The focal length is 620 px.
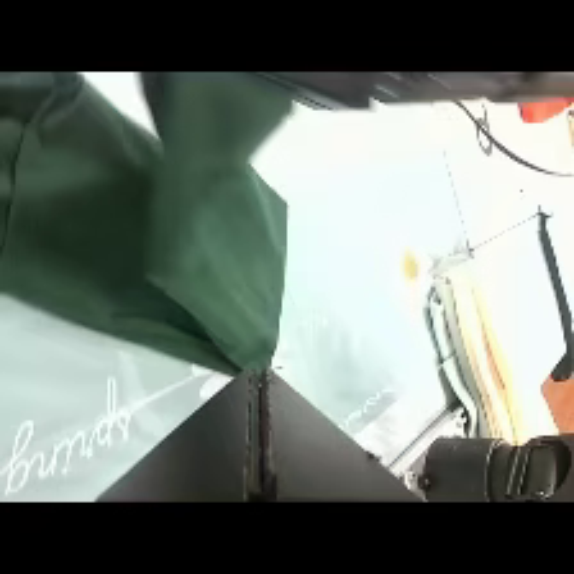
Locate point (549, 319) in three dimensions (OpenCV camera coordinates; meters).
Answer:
(0.464, 0.037, 1.013)

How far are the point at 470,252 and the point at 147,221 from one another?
532mm

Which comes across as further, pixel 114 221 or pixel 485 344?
pixel 485 344

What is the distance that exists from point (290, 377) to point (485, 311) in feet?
1.185

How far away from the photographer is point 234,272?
0.517 metres

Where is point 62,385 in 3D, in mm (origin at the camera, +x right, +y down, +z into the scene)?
(-131, 57, 393)

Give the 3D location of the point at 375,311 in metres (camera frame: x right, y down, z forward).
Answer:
(0.115, 0.015, 0.657)

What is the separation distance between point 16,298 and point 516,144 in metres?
0.907

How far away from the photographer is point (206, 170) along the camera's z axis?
0.499m

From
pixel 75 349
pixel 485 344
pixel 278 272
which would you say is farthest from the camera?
pixel 485 344

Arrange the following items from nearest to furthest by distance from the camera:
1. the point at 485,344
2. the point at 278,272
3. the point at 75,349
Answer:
the point at 75,349, the point at 278,272, the point at 485,344

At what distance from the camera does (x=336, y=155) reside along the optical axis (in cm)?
65.0

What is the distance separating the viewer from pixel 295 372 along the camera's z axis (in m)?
0.551

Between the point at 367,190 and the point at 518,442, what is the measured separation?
375 mm

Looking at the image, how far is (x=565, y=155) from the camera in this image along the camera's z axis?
3.984 feet

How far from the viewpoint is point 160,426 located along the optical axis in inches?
17.32

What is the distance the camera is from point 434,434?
0.688m

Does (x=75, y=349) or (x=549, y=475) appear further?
(x=549, y=475)

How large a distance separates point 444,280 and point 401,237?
9.0cm

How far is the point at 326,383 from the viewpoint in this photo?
58.1 centimetres

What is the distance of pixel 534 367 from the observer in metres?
0.904

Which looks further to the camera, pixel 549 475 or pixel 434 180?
pixel 434 180

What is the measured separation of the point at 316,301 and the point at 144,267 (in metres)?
0.195
